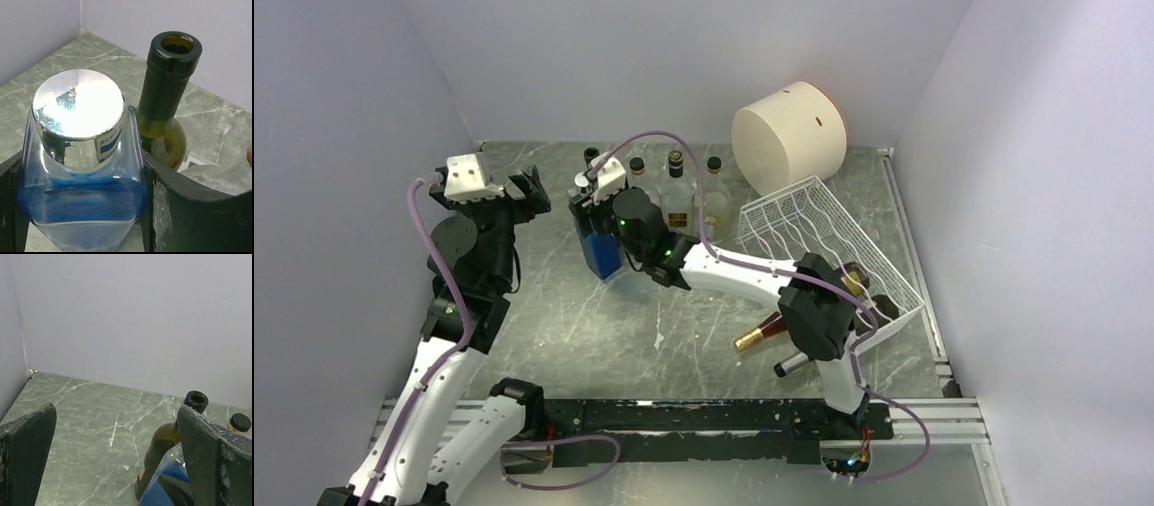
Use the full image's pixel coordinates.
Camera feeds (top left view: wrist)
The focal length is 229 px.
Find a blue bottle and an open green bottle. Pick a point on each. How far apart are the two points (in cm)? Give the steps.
Blue bottle: at (82, 178), depth ≈ 9.9 cm
Open green bottle: at (167, 73), depth ≈ 13.7 cm
Difference across the image ≈ 7.3 cm
Depth difference = 13.7 − 9.9 = 3.8 cm
Distance = √(difference across the image² + depth difference²) = √(7.3² + 3.8²) = 8.2 cm
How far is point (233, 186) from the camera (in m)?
0.177
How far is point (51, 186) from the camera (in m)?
0.098
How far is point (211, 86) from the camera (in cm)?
50.0
